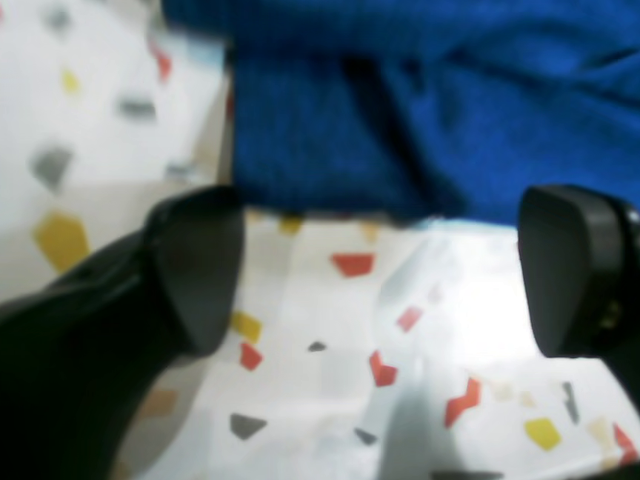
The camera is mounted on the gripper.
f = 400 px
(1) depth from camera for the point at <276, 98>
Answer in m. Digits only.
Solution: 0.120
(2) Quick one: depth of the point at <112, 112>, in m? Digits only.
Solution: 0.119
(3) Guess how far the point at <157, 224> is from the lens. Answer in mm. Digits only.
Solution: 74
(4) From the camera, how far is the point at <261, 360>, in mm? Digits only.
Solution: 122
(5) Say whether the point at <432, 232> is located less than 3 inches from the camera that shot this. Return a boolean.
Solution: false
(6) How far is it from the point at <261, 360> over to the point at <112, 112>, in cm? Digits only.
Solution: 8.0
